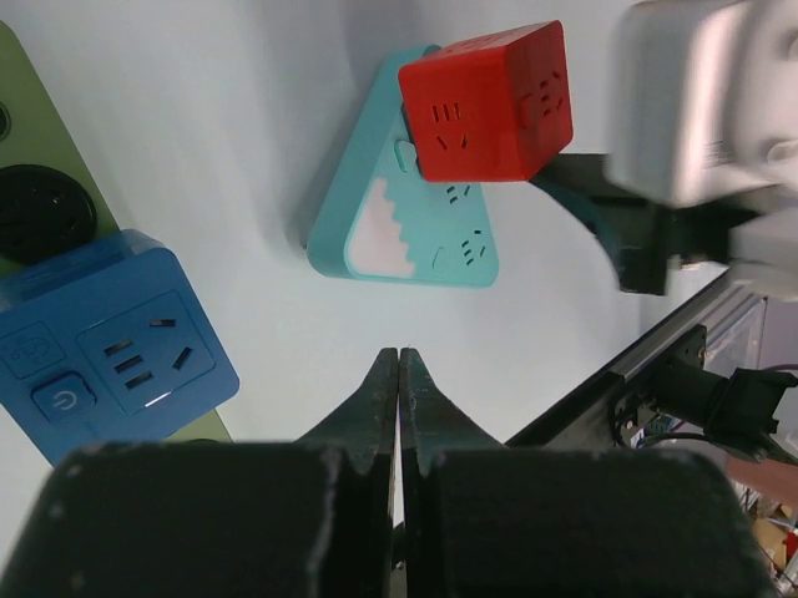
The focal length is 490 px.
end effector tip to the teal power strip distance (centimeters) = 12
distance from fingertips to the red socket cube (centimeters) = 13
